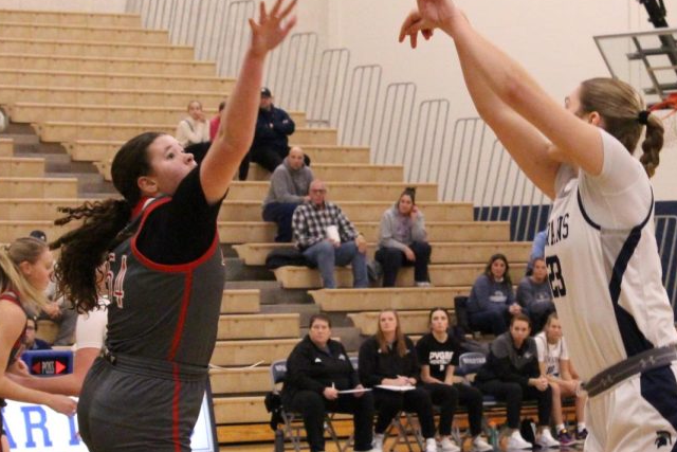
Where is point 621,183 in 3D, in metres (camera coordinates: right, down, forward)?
(0.67, -0.10, 4.01)

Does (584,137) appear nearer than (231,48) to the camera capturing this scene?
Yes

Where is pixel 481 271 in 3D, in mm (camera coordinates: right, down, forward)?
(1758, 557, 20944)

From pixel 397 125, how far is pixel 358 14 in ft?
7.53

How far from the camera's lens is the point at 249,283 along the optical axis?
19.4 m

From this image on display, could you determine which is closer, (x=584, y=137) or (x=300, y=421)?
(x=584, y=137)

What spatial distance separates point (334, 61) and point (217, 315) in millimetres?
22395

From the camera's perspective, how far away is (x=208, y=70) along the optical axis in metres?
24.3

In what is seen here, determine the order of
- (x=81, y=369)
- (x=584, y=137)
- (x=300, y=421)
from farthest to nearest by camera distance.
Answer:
1. (x=300, y=421)
2. (x=81, y=369)
3. (x=584, y=137)

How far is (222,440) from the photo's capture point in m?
16.5

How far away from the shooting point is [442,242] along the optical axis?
70.8ft

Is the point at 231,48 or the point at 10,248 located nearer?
the point at 10,248

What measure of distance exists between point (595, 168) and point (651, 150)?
34 centimetres

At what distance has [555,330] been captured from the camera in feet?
55.1

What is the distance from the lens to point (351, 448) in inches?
618

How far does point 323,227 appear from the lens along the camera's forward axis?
19428 mm

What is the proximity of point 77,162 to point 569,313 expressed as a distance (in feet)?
57.2

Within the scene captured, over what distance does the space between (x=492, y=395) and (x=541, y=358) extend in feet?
2.40

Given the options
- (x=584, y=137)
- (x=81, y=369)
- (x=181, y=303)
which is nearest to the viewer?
(x=584, y=137)

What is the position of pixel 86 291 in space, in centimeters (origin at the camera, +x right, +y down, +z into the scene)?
(-75, 20, 516)

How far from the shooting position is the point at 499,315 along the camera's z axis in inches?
721

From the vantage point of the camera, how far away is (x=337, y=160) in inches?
921

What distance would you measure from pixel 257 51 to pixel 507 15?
2126 cm
